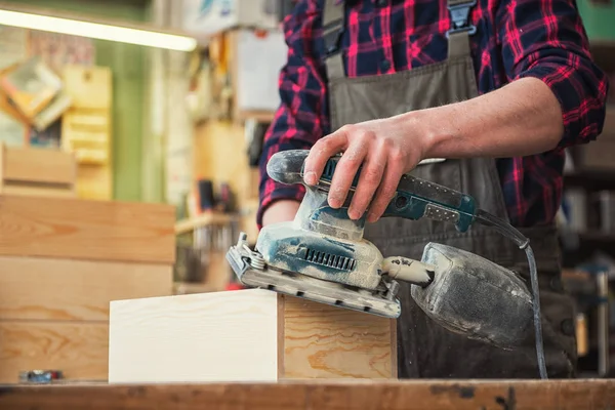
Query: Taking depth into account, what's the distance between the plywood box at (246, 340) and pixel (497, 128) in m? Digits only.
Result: 0.45
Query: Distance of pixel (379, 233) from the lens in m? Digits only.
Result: 2.23
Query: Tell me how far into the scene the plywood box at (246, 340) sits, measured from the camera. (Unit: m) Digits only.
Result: 1.78
